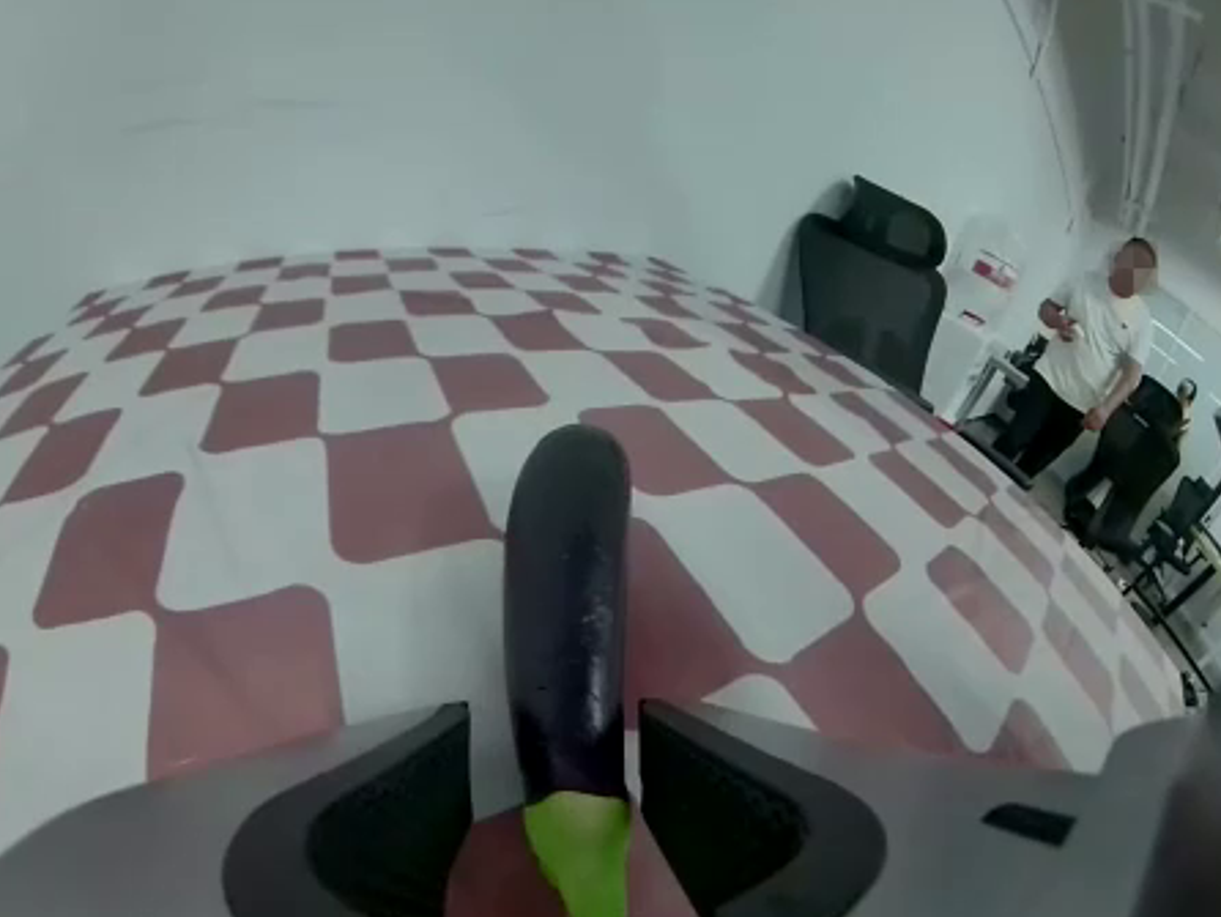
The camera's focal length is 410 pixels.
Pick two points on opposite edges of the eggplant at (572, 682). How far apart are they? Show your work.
Real size ~ 2.8 cm
Edges: (507, 682), (622, 682)
Apparent size = 622 - 507 = 115 px
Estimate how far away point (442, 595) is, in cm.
13.9
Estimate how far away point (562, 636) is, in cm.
9.6
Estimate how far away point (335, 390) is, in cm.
22.8
